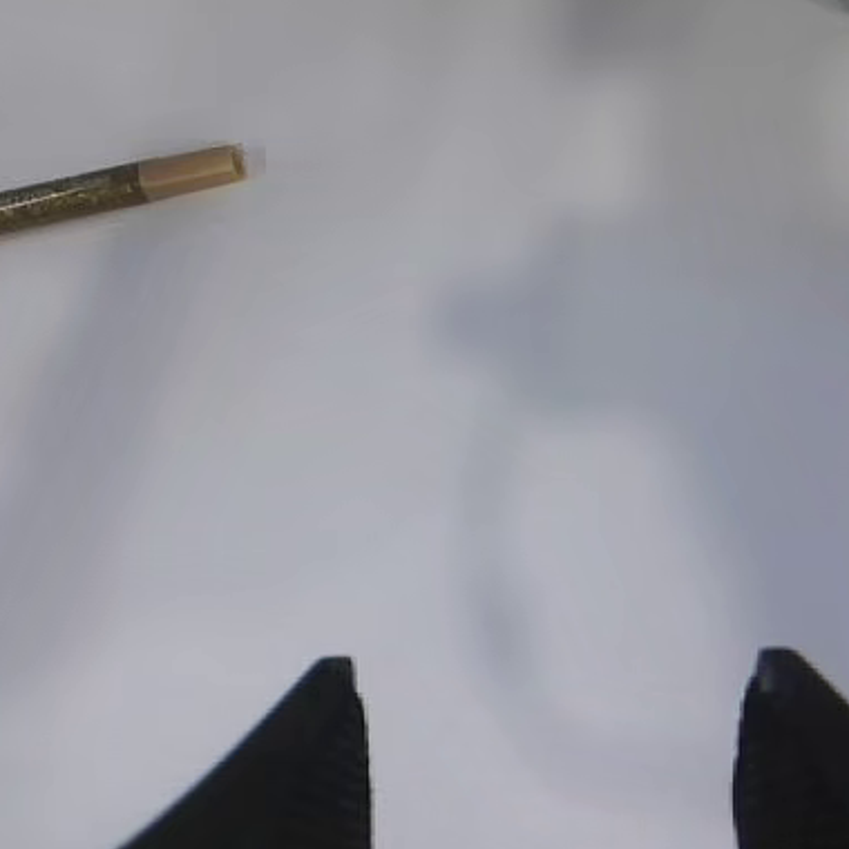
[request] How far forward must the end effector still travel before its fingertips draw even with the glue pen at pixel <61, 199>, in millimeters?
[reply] ~281 mm
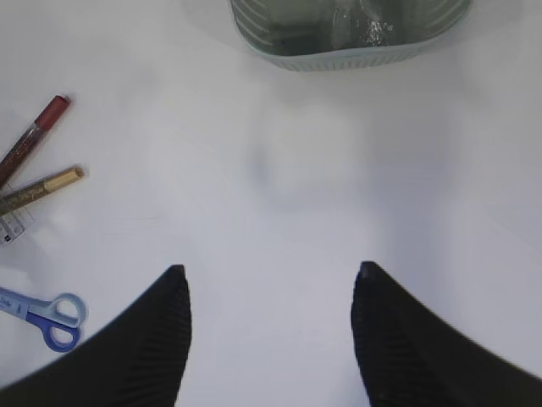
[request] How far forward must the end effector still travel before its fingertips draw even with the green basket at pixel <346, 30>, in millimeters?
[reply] ~259 mm
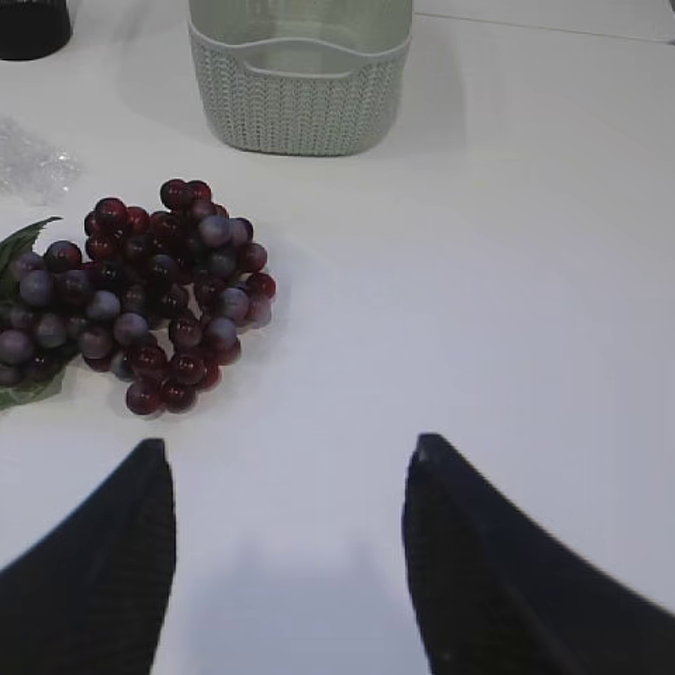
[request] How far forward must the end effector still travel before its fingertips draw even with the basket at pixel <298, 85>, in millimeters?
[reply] ~369 mm
